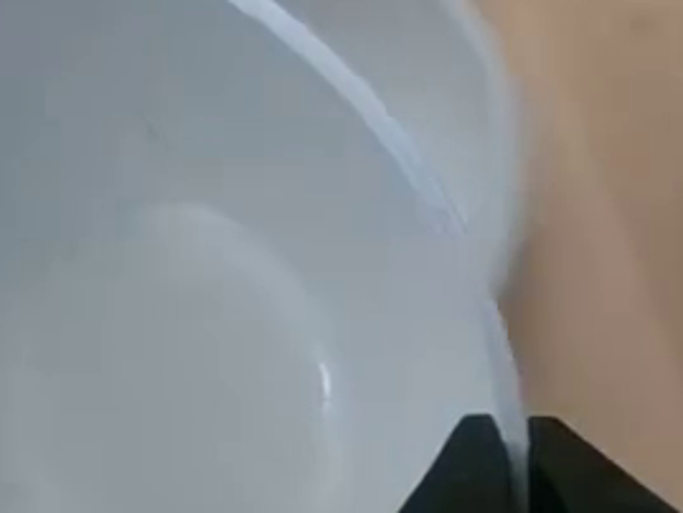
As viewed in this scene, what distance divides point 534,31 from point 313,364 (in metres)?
0.190

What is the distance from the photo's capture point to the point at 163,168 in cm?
13.5

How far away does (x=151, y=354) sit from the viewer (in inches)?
5.72

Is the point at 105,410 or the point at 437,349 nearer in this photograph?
the point at 437,349

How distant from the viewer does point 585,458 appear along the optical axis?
8.7cm

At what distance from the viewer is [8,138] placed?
136 mm

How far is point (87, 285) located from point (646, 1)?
21.5cm

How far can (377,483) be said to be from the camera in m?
0.128

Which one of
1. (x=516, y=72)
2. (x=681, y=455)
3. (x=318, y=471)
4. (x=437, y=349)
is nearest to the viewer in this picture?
(x=437, y=349)

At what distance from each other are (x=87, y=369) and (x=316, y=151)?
0.062m

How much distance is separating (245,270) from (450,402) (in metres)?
0.044

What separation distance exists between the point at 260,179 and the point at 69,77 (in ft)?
0.102

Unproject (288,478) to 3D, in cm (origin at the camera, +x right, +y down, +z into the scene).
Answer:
(-0.9, 3.8, 13.9)

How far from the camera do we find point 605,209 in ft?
0.863

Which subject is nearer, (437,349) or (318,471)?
(437,349)

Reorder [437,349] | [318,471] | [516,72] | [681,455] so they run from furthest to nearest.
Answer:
[516,72] → [681,455] → [318,471] → [437,349]

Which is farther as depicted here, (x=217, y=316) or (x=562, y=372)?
(x=562, y=372)

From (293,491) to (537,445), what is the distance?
0.197 feet

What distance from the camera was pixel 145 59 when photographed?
12.1 centimetres

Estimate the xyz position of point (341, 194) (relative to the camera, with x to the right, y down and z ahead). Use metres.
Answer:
(0.000, -0.009, 0.120)

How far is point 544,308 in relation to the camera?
26.2 cm

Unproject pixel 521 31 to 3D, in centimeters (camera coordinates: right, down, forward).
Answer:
(6.3, -7.7, 28.6)

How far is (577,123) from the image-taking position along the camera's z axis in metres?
0.272
